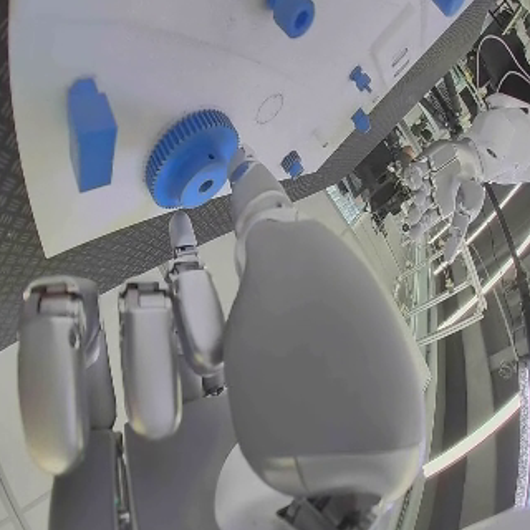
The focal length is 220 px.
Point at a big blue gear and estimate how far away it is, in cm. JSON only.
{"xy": [187, 166], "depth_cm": 11.1}
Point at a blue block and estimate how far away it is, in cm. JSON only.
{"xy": [93, 128], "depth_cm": 5.0}
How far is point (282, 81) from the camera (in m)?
0.12
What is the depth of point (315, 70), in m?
0.13
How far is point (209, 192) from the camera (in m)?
0.14
